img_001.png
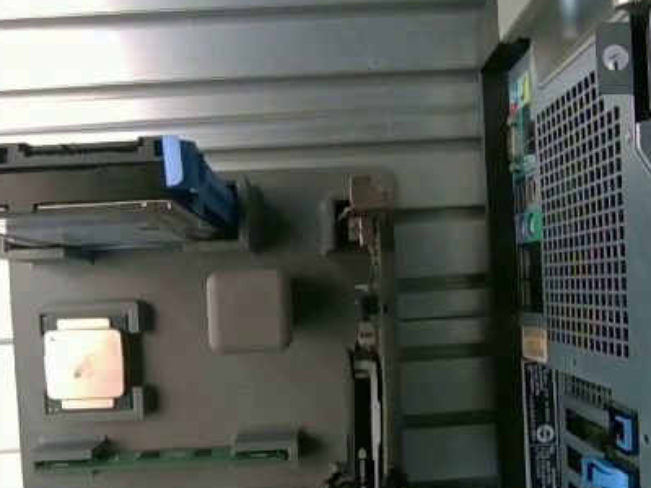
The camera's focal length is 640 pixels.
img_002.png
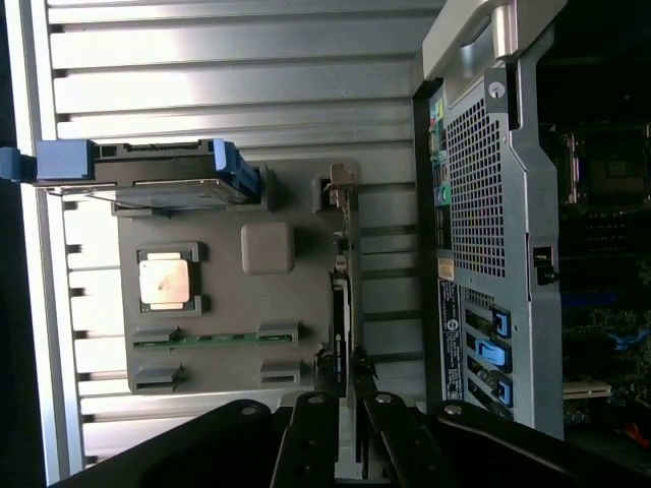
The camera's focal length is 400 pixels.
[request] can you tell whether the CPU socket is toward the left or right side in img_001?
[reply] left
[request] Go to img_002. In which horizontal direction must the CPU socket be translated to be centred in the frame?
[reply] right
